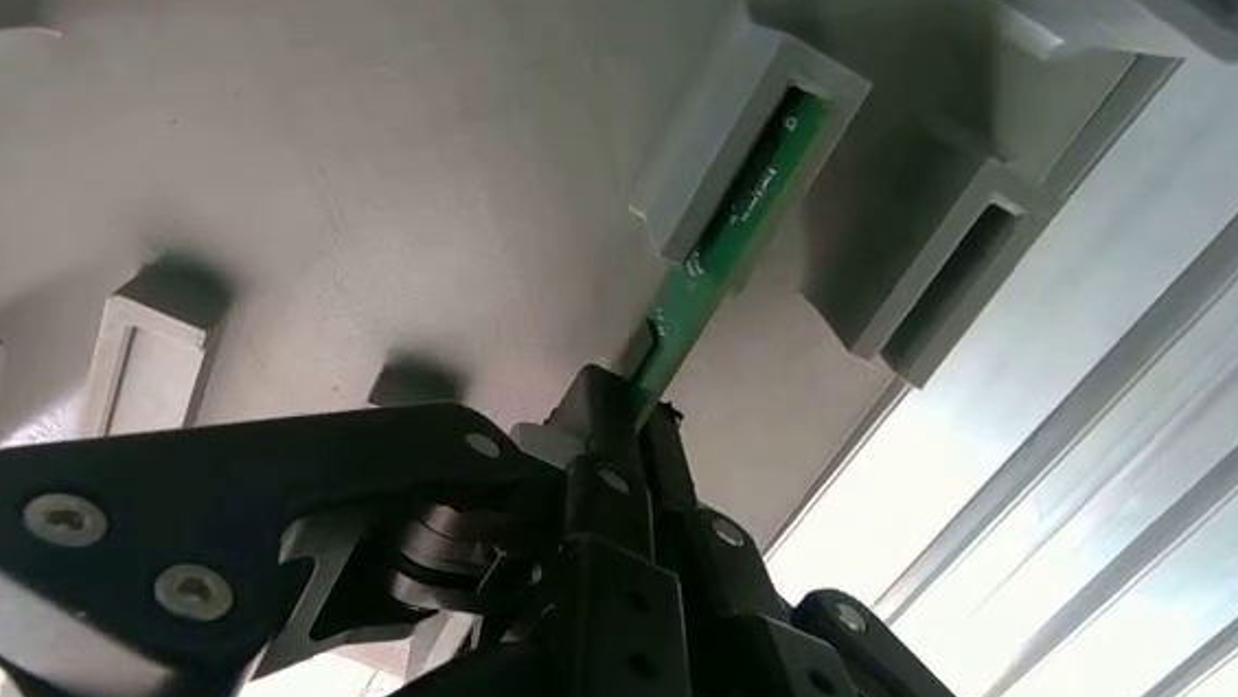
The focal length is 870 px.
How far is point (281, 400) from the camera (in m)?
0.171
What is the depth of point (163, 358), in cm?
15.7
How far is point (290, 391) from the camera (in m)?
0.170
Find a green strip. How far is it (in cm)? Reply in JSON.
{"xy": [697, 286], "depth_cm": 14.0}
